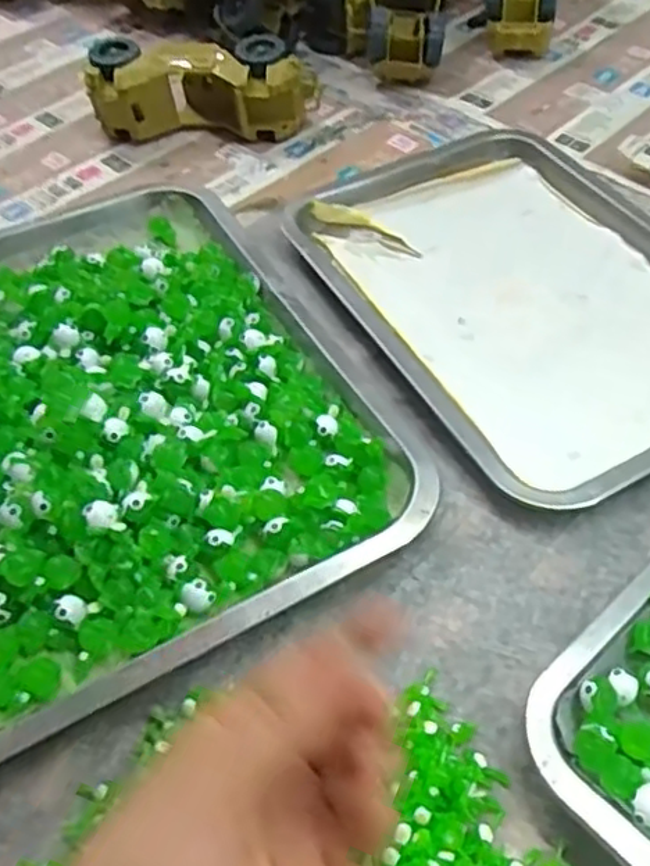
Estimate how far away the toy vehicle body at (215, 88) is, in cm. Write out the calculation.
Edges: (85, 89), (319, 87)
True span ≈ 18.2 cm
Apparent span = √((319 - 85)² + (89 - 87)²) = 234 px
Focal length ≈ 810 px
Distance = focal length · true span / apparent span = 810 · 18.2 / 234 = 63.0 cm
